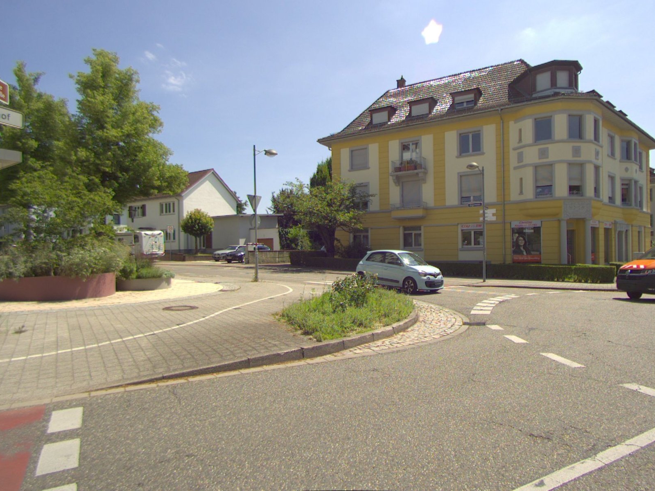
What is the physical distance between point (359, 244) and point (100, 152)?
56.6 feet

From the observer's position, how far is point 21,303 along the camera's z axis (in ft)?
30.5

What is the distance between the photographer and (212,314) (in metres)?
8.23

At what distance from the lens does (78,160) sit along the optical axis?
916 inches

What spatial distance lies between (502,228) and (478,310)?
19.3 metres

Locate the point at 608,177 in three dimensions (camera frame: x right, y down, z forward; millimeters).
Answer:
(21829, -5069, 30245)

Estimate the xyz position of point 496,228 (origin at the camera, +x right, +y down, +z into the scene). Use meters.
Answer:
(11.84, -1.14, 27.63)

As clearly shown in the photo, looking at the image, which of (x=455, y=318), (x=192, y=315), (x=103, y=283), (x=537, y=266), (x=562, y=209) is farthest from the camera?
(x=562, y=209)

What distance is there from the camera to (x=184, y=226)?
39.1 m

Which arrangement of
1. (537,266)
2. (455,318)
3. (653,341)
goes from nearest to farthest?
(653,341), (455,318), (537,266)

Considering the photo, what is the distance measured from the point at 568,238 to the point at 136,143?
2831 cm

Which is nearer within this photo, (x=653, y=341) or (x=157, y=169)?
(x=653, y=341)

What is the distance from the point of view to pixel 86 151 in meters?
23.3

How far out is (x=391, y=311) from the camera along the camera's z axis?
8375 mm

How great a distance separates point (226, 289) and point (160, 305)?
3.56 m

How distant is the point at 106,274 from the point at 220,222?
107ft

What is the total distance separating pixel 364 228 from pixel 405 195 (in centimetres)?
454

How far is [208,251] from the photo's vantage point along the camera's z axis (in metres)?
39.5

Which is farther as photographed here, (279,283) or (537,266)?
(537,266)

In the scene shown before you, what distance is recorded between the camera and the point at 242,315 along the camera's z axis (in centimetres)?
820

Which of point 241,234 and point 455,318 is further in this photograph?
point 241,234

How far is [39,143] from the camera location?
30.9 meters

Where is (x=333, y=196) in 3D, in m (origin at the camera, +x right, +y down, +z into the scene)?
(0.48, -3.86, 32.88)
